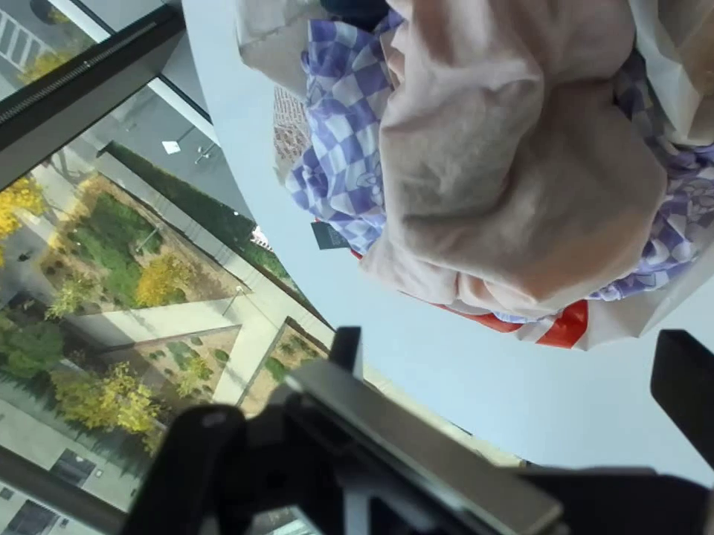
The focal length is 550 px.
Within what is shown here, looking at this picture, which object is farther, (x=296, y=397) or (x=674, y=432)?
(x=674, y=432)

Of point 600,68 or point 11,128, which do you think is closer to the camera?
point 600,68

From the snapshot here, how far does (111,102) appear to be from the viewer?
1.212 metres

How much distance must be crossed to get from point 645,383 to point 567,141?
13.09 inches

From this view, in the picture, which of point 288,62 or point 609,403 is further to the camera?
point 609,403

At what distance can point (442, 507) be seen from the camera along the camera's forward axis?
0.251 feet

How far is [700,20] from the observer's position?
0.802 ft

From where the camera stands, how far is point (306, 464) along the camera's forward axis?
11.2cm

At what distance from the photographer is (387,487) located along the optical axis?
8.6cm

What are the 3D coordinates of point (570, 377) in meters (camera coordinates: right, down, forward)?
(0.213, 0.110, 0.527)

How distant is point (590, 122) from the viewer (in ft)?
0.865

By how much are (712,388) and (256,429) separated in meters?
0.107

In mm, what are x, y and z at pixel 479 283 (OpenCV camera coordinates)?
(65, 9, 286)

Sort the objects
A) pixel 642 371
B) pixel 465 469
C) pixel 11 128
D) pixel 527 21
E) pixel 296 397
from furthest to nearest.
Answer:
pixel 11 128 > pixel 642 371 > pixel 527 21 > pixel 296 397 > pixel 465 469

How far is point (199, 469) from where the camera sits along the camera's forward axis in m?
0.092

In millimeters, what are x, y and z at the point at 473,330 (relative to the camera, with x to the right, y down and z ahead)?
(116, 63, 533)

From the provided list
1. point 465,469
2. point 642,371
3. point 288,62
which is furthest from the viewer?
point 642,371

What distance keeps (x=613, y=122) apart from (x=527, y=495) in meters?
0.242

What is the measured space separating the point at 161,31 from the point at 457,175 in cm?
116.8

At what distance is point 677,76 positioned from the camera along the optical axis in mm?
238

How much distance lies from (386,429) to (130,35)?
125.7 centimetres

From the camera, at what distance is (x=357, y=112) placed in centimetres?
32.2

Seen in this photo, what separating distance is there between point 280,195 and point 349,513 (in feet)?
1.441
